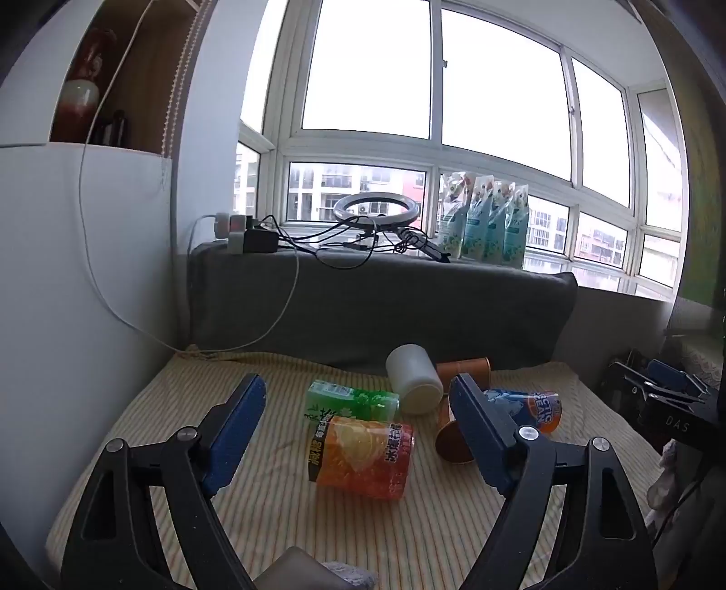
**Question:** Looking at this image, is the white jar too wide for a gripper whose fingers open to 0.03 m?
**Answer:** Yes

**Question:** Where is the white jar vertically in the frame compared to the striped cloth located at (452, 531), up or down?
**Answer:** Up

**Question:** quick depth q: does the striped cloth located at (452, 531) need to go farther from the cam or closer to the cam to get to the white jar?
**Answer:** Farther

